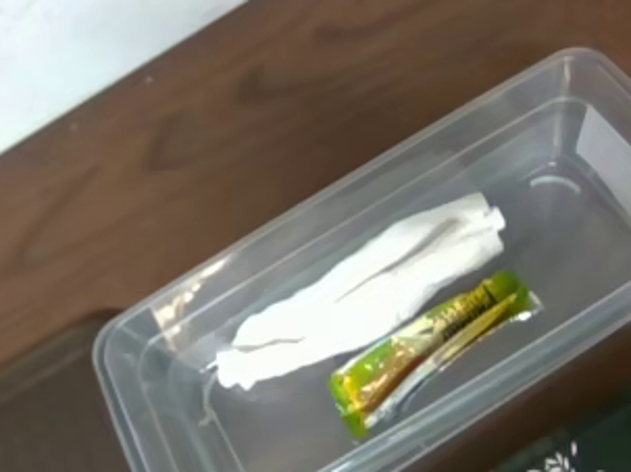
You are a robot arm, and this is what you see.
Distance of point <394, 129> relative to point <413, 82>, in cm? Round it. The distance separating point <413, 82> and point <394, 129> is roughly 4cm.
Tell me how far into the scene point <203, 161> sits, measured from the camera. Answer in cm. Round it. The range from the camera to point <203, 161> is 52cm.
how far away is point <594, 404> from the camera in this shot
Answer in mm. The camera is separated from point <594, 404> by 387mm.
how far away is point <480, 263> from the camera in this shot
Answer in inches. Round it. Point <480, 263> is at a depth of 16in.
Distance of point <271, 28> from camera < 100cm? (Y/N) Y
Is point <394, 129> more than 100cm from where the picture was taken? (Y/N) N
